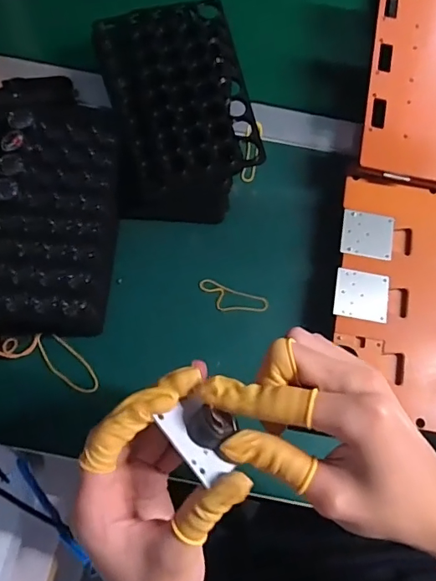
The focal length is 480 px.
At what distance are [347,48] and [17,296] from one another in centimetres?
49.9

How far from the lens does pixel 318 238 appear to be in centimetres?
45.7

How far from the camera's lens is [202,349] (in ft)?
1.559

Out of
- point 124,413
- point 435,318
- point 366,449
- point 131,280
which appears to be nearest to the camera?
point 366,449

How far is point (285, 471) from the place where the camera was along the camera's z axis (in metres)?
0.242

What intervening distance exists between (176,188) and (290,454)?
28.9cm

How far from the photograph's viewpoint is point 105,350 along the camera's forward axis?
1.520 ft

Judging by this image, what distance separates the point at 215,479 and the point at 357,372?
8.9 centimetres

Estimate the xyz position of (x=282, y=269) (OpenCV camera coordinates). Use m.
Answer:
(0.063, -0.021, 0.467)

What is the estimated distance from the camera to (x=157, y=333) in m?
0.475

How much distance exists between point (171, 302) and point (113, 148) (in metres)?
0.158

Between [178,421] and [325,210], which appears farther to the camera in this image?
[325,210]

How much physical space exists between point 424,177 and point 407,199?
0.088 feet

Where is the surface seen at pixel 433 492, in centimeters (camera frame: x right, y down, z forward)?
(11.0, 10.3, 24.2)

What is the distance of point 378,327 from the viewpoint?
42.4 centimetres

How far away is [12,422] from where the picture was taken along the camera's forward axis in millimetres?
428

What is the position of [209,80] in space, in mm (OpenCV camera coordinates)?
(-8, -202, 461)

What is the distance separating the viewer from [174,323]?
477 mm

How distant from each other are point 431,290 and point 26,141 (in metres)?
0.390

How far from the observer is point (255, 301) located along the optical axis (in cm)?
46.4

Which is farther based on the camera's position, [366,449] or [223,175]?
[223,175]

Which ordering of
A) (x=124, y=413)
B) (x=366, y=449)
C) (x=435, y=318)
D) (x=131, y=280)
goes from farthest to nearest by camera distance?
(x=131, y=280) > (x=435, y=318) > (x=124, y=413) > (x=366, y=449)

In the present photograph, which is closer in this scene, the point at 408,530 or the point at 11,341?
the point at 408,530
